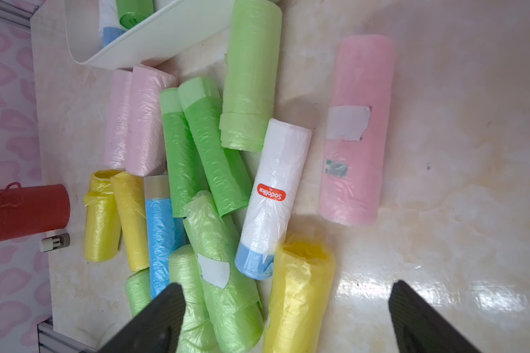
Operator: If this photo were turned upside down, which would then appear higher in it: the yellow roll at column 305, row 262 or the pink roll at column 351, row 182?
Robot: the yellow roll
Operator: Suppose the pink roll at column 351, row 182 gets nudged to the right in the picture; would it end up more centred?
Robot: no
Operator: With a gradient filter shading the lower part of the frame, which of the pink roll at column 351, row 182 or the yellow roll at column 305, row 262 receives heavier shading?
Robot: the yellow roll
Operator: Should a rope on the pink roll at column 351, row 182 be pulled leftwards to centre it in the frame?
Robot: yes
